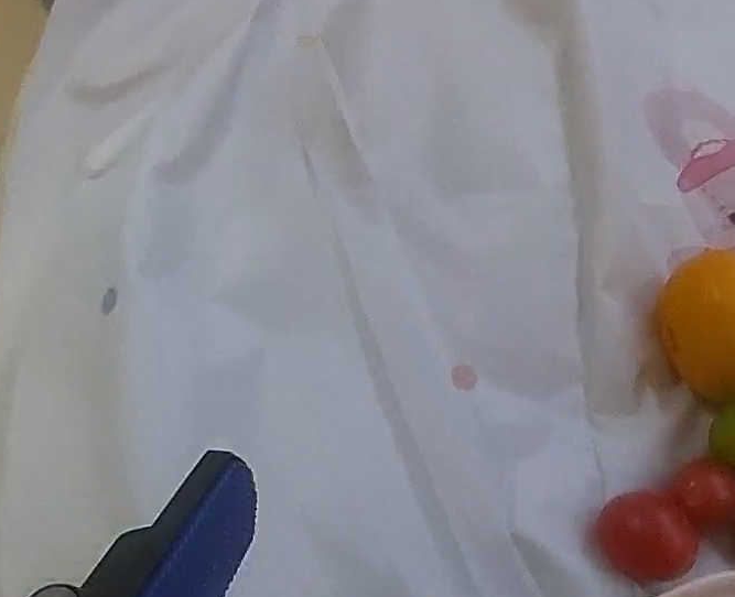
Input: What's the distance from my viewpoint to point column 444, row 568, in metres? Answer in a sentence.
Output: From the lens, point column 444, row 568 is about 0.216 m away.
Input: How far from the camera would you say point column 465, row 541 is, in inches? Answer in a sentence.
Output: From the lens, point column 465, row 541 is about 8.7 in away.
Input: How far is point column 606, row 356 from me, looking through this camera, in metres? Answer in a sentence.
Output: The distance from the camera to point column 606, row 356 is 0.253 m.
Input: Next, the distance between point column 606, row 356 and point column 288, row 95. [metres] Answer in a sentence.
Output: A straight line from point column 606, row 356 to point column 288, row 95 would be 0.181 m long.
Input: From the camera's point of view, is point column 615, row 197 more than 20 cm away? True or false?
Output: true
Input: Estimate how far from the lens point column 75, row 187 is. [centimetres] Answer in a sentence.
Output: The camera is separated from point column 75, row 187 by 28.0 cm.
